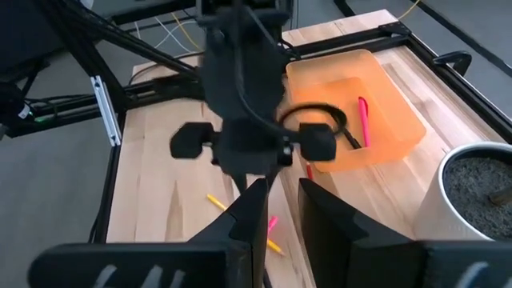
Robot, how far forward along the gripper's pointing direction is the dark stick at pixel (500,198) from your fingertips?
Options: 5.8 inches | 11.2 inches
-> 5.8 inches
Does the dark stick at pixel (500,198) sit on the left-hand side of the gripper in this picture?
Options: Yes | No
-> No
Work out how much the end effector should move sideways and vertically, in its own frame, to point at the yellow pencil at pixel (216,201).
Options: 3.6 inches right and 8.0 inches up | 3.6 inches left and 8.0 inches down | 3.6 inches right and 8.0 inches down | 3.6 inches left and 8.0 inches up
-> 3.6 inches left and 8.0 inches down
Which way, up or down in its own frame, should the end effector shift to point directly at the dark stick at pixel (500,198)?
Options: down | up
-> down
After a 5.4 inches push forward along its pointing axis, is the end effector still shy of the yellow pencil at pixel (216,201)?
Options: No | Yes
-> Yes
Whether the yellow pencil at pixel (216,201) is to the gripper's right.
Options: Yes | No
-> No
